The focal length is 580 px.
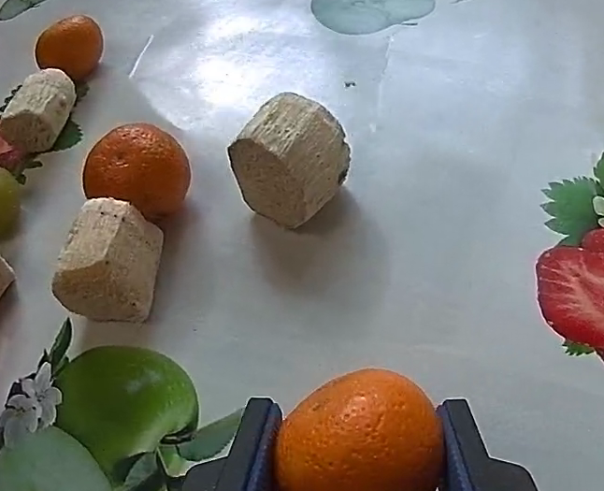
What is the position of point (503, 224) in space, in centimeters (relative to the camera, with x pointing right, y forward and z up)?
(6.1, 16.9, 0.7)

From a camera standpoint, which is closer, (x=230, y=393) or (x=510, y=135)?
(x=230, y=393)

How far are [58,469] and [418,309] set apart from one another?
0.11 meters

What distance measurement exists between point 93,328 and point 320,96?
4.79 inches

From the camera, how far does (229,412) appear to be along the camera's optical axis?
148mm

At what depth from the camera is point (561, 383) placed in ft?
0.44

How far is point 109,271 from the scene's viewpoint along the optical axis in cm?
15.5

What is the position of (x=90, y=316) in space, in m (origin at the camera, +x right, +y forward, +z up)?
(-0.066, 0.169, -0.021)

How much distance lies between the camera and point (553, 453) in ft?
0.41

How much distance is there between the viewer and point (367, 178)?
0.19 m

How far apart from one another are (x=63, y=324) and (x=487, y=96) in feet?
0.57

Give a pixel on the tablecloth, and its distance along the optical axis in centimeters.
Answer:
[526, 92], 20.5 centimeters

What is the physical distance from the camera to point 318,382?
0.15 m

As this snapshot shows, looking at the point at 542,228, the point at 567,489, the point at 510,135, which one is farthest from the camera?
the point at 510,135

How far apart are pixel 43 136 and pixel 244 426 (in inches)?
7.00

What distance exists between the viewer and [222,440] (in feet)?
0.47

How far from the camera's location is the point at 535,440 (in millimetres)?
127

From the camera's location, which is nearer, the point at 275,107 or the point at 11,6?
the point at 275,107
